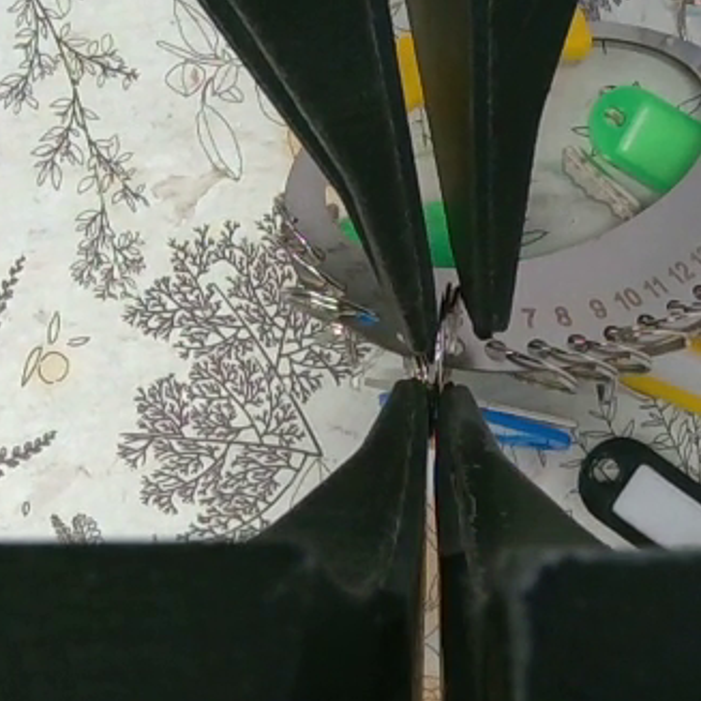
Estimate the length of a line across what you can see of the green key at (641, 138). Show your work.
Physical size ≈ 2.1 cm
Opposite edges: (621, 172), (663, 102)
Apparent size = √((663 - 621)² + (172 - 102)²) = 82 px
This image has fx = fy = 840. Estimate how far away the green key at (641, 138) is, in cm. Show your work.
Depth = focal length · physical size / apparent size = 840 · 2.1 / 82 = 21.5 cm
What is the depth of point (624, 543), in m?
0.206
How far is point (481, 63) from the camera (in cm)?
10.0
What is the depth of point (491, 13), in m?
0.095
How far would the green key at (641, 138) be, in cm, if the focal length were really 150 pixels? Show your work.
Depth = focal length · physical size / apparent size = 150 · 2.1 / 82 = 3.8 cm
